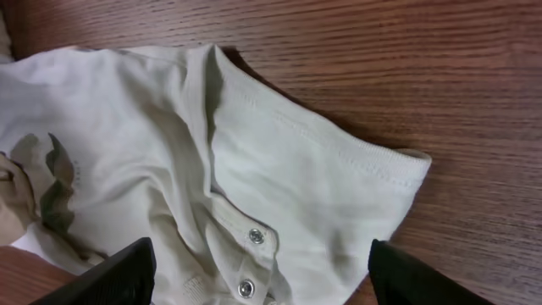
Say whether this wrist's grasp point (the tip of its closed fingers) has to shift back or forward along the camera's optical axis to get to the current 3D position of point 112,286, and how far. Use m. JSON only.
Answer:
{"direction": "back", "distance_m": 0.027}

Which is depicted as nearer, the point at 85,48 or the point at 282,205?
the point at 282,205

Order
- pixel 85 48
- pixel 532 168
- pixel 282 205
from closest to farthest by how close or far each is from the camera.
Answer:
pixel 532 168, pixel 282 205, pixel 85 48

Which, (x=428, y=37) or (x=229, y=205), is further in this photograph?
(x=229, y=205)

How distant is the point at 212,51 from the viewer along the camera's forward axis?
151mm

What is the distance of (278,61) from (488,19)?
0.09 metres

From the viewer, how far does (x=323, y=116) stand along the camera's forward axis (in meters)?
0.14

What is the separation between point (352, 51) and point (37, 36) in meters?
0.23

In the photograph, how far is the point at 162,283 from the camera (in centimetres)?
18.6

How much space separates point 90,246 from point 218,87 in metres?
0.17

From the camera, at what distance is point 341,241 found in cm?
14.2

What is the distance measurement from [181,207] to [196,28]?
10.6cm

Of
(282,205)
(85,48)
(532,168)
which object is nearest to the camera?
(532,168)

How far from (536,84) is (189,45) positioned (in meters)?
0.16

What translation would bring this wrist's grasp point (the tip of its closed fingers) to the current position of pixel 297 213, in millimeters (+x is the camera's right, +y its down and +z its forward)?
(16, -2, 54)

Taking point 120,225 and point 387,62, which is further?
point 120,225

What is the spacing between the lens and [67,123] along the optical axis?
0.666 feet

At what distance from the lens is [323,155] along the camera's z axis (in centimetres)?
13.7

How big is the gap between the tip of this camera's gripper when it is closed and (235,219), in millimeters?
73

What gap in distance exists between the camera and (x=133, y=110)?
0.17 m

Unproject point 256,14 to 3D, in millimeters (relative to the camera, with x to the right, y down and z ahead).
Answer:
(-6, -71, 141)

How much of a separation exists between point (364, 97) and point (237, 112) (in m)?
0.07

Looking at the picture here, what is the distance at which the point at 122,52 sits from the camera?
174 mm

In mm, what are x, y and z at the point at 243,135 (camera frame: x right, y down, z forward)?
(-14, -9, 155)

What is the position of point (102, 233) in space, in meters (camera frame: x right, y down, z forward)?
(-0.127, 0.063, 0.209)

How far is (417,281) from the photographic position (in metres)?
0.07

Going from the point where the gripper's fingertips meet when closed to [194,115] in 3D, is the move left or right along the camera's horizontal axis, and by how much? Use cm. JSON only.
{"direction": "left", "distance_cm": 4.3}
